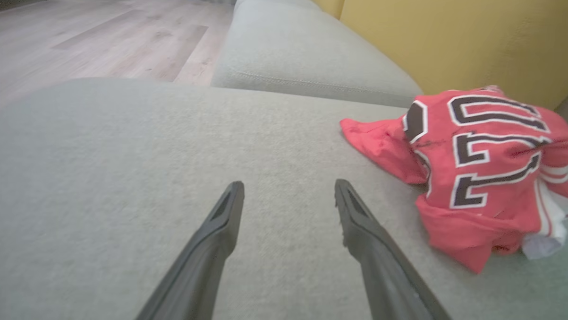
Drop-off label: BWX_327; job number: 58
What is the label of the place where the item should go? BWX_327
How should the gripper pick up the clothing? Pinch a raised fold of the fabric and lift it slowly so it doesn't snag or drag.
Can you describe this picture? A crumpled red piece of clothing with dark, white-edged lettering lies on a grey cushioned surface, with two dark gripper fingers in the foreground and yellow upholstery behind.
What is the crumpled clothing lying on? A grey cushioned surface
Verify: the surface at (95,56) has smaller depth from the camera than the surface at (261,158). Nope.
